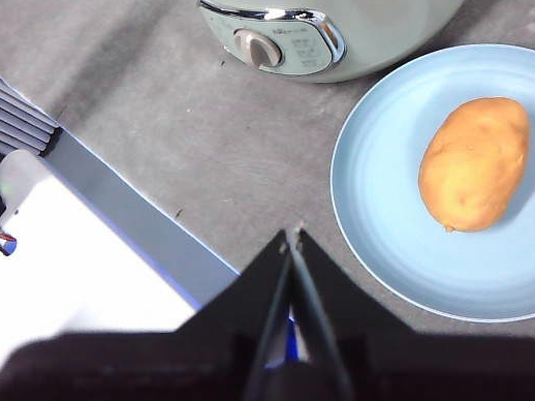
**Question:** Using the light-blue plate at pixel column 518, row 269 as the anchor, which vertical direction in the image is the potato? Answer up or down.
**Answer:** up

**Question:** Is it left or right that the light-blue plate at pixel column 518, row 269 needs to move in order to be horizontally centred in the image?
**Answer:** left

